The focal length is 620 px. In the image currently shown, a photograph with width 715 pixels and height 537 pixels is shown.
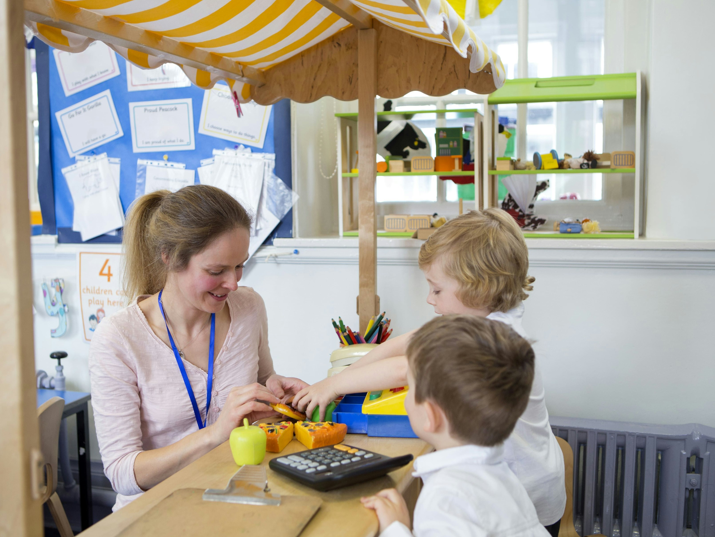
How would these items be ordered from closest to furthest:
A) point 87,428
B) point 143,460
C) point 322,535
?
point 322,535, point 143,460, point 87,428

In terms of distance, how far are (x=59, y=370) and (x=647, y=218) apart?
249 centimetres

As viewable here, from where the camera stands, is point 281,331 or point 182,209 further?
point 281,331

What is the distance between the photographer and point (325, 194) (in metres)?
2.85

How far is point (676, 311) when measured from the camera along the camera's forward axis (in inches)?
85.5

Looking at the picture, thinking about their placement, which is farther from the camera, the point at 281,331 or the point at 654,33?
the point at 281,331

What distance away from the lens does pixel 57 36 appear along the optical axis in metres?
1.40

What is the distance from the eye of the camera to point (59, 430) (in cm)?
243

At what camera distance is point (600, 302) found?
2.24 m

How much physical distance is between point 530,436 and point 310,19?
1.26 metres

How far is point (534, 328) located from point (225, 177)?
4.58 feet

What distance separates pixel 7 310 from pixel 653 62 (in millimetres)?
2231

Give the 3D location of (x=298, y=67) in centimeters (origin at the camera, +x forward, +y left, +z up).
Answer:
(205, 20, 67)

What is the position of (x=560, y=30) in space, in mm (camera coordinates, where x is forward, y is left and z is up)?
(2492, -807, 948)

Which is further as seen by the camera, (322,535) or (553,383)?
(553,383)

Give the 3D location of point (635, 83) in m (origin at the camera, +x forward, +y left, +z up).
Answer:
(2.22, -0.98, 0.65)

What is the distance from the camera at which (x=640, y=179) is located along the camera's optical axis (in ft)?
7.60

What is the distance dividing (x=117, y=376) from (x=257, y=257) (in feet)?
4.22

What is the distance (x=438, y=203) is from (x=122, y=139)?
1447 millimetres

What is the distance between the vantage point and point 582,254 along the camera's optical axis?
7.30 feet

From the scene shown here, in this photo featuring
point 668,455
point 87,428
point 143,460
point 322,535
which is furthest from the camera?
point 87,428

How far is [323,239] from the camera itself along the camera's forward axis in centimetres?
252

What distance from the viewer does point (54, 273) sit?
291 cm
